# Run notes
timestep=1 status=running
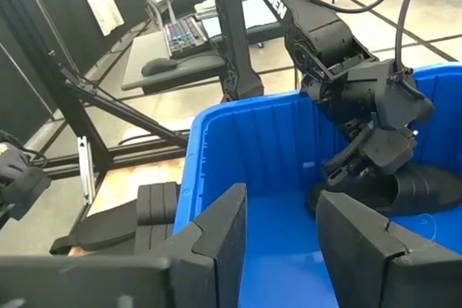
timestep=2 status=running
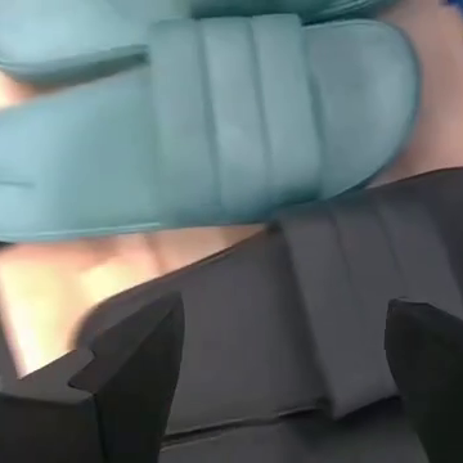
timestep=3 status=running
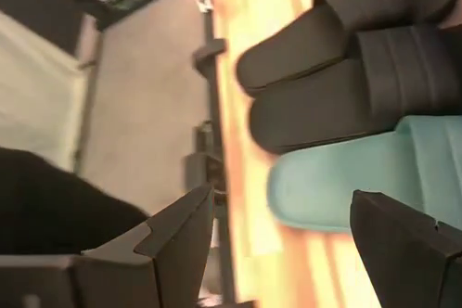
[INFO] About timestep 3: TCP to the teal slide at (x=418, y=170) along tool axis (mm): 100
